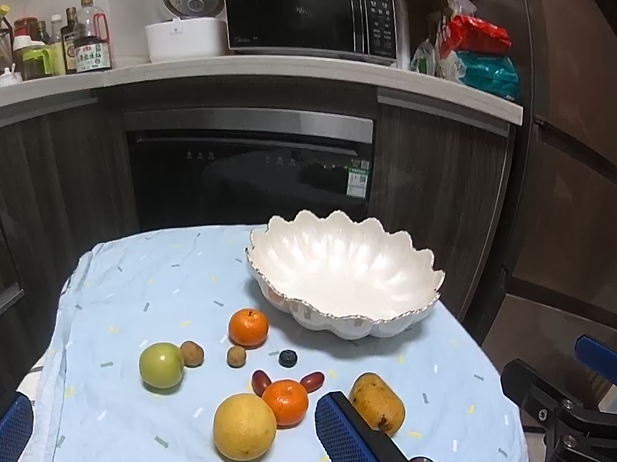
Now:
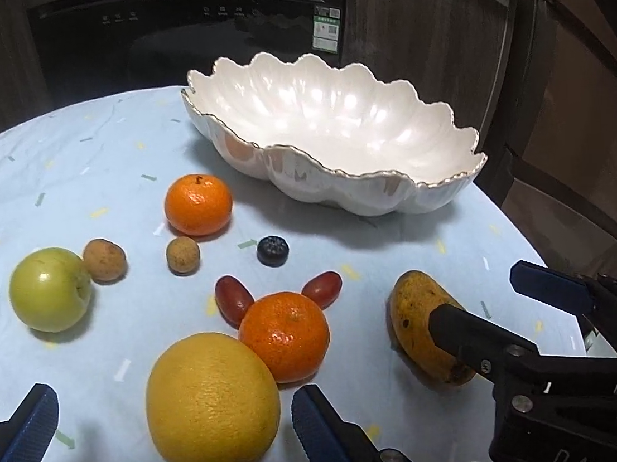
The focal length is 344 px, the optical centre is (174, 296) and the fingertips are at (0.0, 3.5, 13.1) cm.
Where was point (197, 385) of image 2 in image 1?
[240, 411]
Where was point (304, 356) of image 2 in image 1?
[292, 410]
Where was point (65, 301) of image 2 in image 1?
[173, 373]
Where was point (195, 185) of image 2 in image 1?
[248, 316]
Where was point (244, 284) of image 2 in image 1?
[268, 375]
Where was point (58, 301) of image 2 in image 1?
[169, 372]
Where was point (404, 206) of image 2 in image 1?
[374, 333]
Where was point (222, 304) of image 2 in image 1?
[255, 385]
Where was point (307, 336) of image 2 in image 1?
[295, 401]
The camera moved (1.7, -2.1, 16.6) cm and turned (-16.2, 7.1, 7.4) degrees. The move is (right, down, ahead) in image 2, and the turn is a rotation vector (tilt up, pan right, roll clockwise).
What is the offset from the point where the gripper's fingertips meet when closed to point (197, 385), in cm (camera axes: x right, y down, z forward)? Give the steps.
In image 1: (240, 411)
Lens distortion: too large to triangulate
Depth by eye ≈ 11.6 cm
Right of the camera = (x − centre x) × depth / focal length = (197 − 174) × 11.6 / 344 = 0.8 cm
Down from the camera = (y − centre y) × depth / focal length = (385 − 296) × 11.6 / 344 = 3.0 cm
Offset = (right, down, depth) − fingertips = (0.8, 3.0, 11.6) − (0.0, 3.5, 13.1) = (0.8, -0.5, -1.5) cm
Between the fingers? yes
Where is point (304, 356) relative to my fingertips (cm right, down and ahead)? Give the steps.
In image 1: (292, 410)
Lens distortion: too large to triangulate
Depth by eye ≈ 14.5 cm
Right of the camera ≈ 5.8 cm
Down from the camera ≈ 2.7 cm
Offset = (right, down, depth) − fingertips = (5.8, 2.7, 14.5) − (0.0, 3.5, 13.1) = (5.8, -0.8, 1.4) cm
Between the fingers? no
